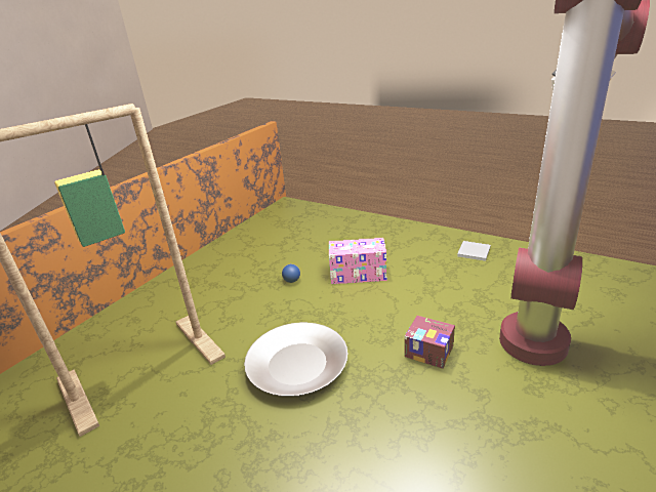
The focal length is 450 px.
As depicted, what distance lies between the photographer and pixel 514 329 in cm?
80.3

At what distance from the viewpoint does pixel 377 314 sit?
928 millimetres

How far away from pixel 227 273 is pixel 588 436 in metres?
0.807

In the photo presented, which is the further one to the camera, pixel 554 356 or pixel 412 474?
pixel 554 356

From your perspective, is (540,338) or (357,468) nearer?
(357,468)

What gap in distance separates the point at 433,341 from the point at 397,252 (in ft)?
1.290

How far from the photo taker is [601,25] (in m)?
0.560

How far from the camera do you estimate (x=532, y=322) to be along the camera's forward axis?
2.489ft

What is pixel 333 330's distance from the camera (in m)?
0.861

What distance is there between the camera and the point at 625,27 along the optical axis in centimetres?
73.3

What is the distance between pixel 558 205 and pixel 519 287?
0.145 m

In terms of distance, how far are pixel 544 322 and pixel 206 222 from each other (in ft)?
2.839

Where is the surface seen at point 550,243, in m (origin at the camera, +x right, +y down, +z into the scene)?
(0.342, -0.004, 0.688)

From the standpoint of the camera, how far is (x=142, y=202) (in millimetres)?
1052

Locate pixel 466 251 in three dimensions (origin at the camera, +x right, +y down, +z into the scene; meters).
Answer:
(0.339, 0.014, 1.097)

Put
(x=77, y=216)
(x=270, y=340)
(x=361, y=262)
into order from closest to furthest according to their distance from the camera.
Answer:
(x=77, y=216)
(x=270, y=340)
(x=361, y=262)

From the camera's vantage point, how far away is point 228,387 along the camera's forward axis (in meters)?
0.786
